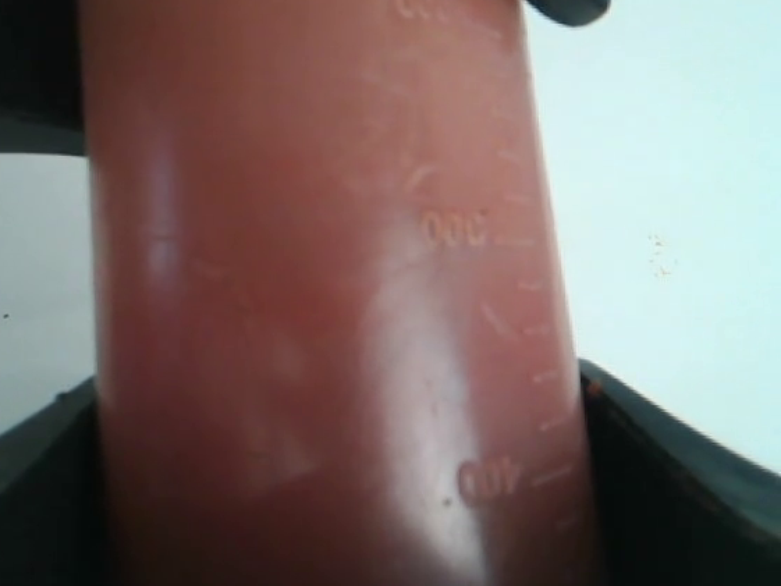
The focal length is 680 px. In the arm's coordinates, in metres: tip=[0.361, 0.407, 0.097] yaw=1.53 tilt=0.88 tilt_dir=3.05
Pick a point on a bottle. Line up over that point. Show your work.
Bottle: pixel (323, 299)
Where the gripper would land: (343, 434)
Gap right in the picture ≈ -0.007 m
Gap up in the picture ≈ 0.000 m
Picture right, in the arm's axes = (cos(yaw), sin(yaw)) = (cos(1.53), sin(1.53)) = (0.041, 0.999)
Picture up, in the arm's axes = (-sin(yaw), cos(yaw)) = (-0.999, 0.041)
Move = gap right × picture right + gap up × picture up = -0.007 × (0.041, 0.999) + 0.000 × (-0.999, 0.041) = (0.000, -0.007) m
New position = tip + move = (0.361, 0.407) + (0.000, -0.007) = (0.361, 0.400) m
Length of the move = √(0.000² + (-0.007)²) = 0.007 m
Lined up before the move (within 0.02 m)? 0.007 < 0.02, so yes
